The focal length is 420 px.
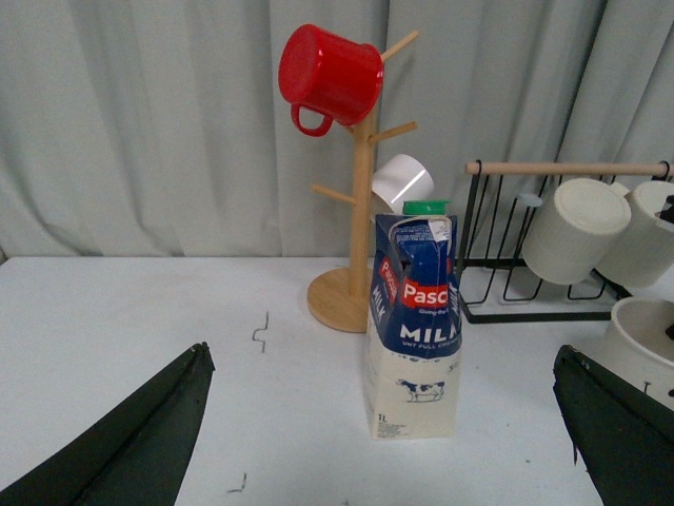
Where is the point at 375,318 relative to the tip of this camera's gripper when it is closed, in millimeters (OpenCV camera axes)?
(21, 25, 228)

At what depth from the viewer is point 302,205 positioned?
1.829ft

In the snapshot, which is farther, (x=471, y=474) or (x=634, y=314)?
(x=634, y=314)

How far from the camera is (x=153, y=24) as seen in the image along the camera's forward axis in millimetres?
421

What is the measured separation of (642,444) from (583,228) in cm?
38.9

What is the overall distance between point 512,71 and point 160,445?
531mm

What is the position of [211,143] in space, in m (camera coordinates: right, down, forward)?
(-0.151, -0.138, 0.501)

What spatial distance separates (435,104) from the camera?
0.484 metres

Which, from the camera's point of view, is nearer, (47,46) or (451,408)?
(451,408)

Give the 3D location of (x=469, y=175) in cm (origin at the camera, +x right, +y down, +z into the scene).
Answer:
(17.2, -10.9, 54.9)

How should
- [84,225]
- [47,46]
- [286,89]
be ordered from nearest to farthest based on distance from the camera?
1. [286,89]
2. [47,46]
3. [84,225]

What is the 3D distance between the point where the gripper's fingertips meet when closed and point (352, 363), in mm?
357

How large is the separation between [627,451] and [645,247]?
0.456 m

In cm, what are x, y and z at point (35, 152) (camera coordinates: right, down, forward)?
(-37.5, -13.2, 51.6)

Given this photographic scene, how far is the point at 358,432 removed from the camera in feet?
1.216

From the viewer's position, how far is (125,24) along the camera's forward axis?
0.433m

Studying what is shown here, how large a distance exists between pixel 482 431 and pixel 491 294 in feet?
0.729

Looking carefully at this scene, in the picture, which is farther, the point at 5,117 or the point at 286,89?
the point at 5,117

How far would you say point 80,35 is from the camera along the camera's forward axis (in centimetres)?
43.2

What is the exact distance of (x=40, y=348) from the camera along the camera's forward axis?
46.2 cm

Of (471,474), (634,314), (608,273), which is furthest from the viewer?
(608,273)

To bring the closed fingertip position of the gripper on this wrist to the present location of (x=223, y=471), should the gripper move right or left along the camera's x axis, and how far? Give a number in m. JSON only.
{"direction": "left", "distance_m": 0.101}

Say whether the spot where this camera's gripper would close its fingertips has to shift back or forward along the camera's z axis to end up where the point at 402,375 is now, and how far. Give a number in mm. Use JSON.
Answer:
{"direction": "forward", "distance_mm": 209}

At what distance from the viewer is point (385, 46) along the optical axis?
0.452 m

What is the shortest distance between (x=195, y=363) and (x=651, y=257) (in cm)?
51.2

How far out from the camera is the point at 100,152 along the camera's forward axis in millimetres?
505

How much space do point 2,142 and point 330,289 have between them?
0.438m
